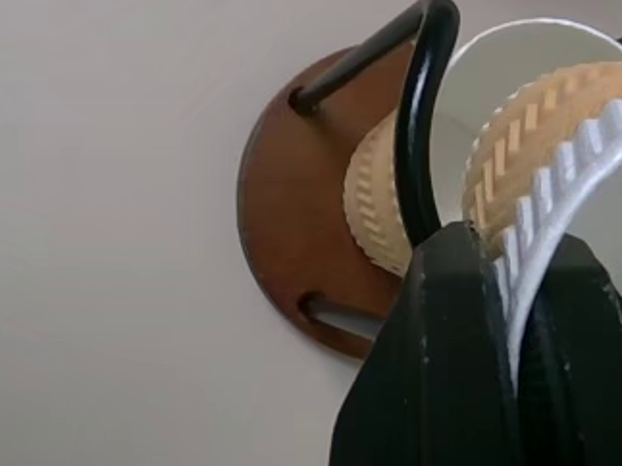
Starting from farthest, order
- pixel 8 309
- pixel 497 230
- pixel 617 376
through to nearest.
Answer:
pixel 8 309 > pixel 497 230 > pixel 617 376

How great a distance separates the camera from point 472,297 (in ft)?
0.229

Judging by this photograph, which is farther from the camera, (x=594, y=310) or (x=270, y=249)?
(x=270, y=249)

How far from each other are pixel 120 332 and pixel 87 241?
2.9 centimetres

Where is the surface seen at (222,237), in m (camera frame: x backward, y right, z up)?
(-0.250, -0.028, -0.001)

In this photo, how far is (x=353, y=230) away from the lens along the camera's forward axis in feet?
0.818

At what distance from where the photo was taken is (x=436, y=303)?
69mm

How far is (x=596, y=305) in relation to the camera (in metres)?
0.068

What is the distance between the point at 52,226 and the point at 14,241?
0.036ft

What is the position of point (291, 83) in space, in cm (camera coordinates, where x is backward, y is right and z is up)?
(-25.0, -0.6, 4.9)

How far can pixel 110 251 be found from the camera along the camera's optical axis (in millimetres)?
242

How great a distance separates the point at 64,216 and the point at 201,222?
0.131ft

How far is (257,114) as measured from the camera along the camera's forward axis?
0.830 ft

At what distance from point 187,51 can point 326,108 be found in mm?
48

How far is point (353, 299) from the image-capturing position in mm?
254

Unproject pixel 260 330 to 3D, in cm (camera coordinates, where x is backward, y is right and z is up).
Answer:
(-25.4, -1.5, -3.1)

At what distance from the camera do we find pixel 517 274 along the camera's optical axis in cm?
7.2

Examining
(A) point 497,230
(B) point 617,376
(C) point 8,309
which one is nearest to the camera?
(B) point 617,376

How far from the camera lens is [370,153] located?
23.7cm

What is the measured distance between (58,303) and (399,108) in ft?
0.478

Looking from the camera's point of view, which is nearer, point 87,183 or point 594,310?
point 594,310

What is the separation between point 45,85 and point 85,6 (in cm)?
2.7
